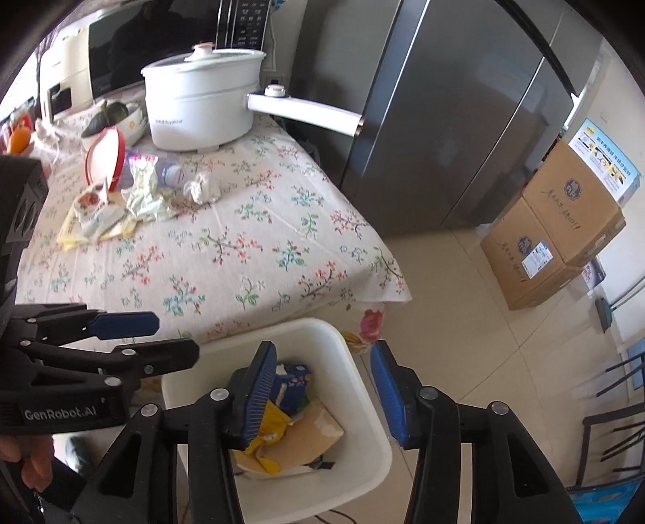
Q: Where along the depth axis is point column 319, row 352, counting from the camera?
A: 340 millimeters
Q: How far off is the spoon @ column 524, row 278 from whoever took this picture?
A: not found
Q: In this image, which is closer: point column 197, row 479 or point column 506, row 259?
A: point column 197, row 479
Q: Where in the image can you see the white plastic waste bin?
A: column 355, row 387
